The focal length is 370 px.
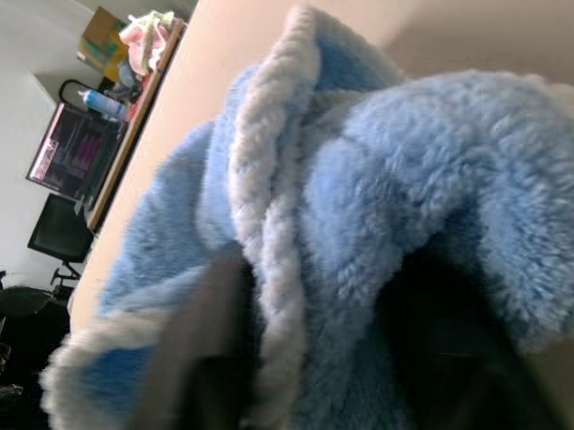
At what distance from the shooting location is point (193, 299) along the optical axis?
61 millimetres

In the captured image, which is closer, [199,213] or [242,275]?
[242,275]

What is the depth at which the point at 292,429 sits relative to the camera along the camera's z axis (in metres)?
0.062

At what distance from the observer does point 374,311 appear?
0.065 m

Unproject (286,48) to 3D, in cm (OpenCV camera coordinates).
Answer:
(0.0, -3.3, 7.3)

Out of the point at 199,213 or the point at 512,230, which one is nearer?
the point at 512,230

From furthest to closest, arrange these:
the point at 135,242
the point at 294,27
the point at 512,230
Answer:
the point at 135,242, the point at 294,27, the point at 512,230

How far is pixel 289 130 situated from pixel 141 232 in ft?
0.201

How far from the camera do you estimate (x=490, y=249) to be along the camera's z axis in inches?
2.42

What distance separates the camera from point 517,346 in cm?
5.8

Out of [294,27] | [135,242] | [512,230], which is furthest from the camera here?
[135,242]

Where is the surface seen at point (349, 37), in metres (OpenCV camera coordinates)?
(0.015, -0.043, 0.090)

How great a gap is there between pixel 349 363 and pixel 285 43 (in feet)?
0.204

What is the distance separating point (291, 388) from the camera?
0.197ft

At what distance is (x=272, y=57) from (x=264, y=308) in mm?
47

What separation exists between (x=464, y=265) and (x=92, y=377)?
6.9 centimetres

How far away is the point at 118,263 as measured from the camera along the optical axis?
107 millimetres

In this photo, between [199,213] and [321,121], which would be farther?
[199,213]

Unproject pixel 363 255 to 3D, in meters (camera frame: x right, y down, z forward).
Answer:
(0.012, 0.007, 0.060)

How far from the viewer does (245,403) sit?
0.059 meters

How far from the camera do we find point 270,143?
0.215 ft

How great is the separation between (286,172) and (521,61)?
0.077 meters
